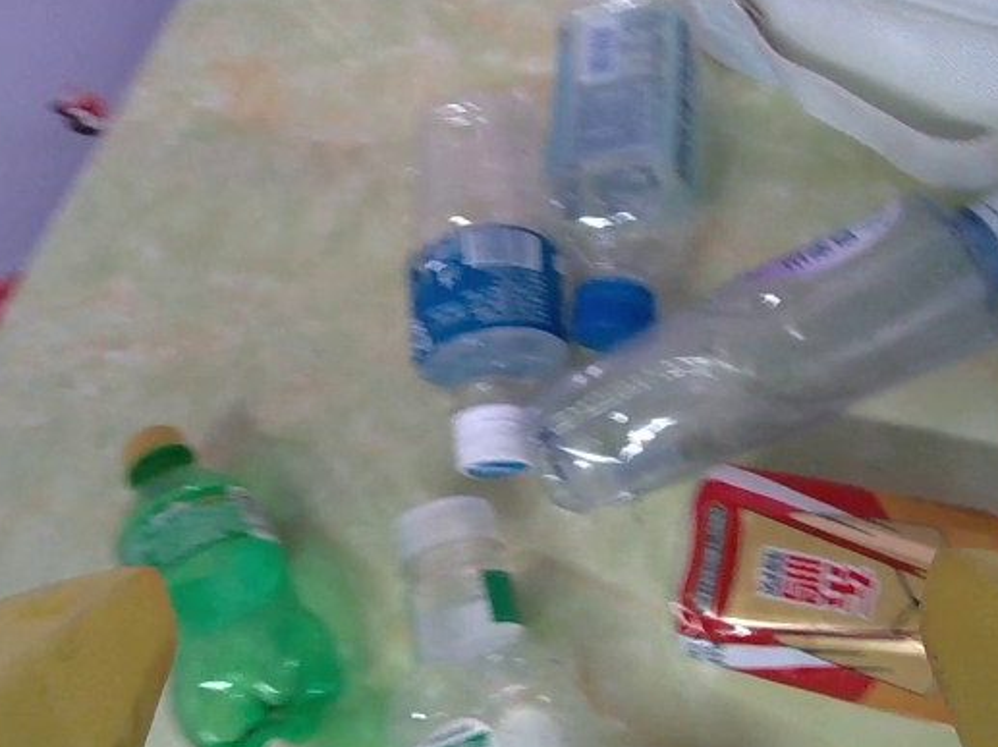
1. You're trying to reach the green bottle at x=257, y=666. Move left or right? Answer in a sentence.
The green bottle at x=257, y=666 lies to the gripper's left.
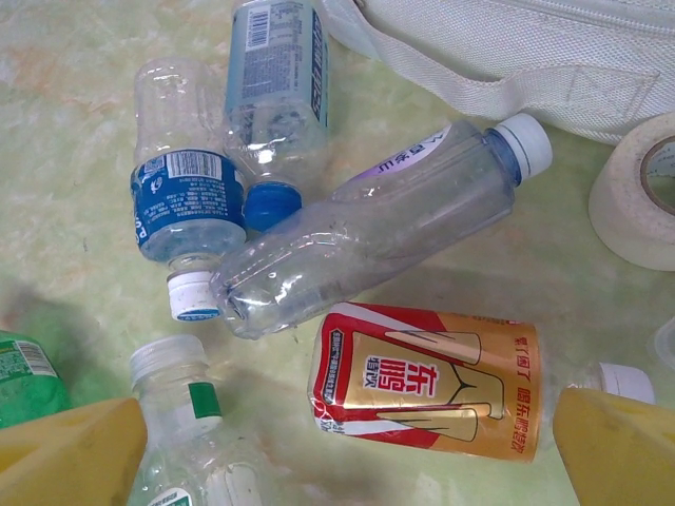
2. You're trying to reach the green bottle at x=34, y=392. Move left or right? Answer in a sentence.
The green bottle at x=34, y=392 lies to the gripper's left.
